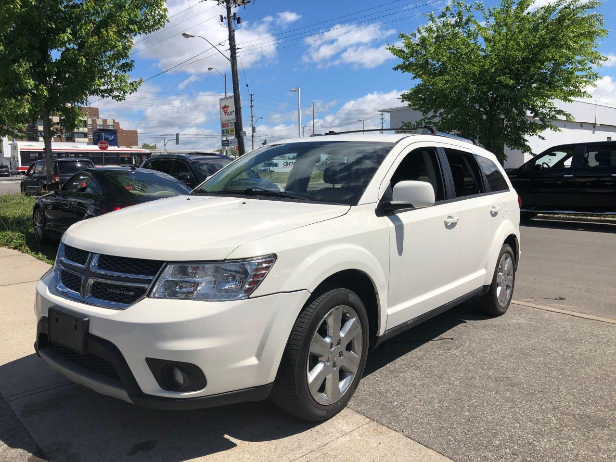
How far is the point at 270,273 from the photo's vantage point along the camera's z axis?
260 cm

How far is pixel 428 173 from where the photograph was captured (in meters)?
4.12

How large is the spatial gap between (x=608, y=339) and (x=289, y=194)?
3153 millimetres

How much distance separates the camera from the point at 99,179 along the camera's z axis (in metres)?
7.19

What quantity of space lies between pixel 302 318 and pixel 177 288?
68 centimetres

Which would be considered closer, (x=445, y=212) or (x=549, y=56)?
(x=445, y=212)

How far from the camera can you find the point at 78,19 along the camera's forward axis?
32.4 ft

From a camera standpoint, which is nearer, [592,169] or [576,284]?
[576,284]

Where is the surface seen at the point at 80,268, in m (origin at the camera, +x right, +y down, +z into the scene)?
(-1.29, 0.21, 2.88)

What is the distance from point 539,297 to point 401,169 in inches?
129

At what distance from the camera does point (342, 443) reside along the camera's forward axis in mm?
2805

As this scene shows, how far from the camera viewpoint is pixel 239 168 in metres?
4.43

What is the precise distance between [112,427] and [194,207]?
144 centimetres

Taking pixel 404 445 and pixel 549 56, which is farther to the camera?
pixel 549 56

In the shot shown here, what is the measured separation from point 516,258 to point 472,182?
124 cm

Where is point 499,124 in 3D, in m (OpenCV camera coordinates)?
(6.34, -3.51, 16.80)

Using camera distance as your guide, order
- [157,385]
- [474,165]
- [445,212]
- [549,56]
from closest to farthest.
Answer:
[157,385] → [445,212] → [474,165] → [549,56]

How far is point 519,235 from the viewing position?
5340 millimetres

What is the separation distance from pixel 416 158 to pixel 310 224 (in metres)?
1.45

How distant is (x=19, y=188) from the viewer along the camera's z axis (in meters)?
33.4

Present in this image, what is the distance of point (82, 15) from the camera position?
9.86 m

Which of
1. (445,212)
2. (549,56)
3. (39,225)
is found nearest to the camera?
(445,212)

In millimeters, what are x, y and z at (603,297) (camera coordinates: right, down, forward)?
(3500, 784, 6023)
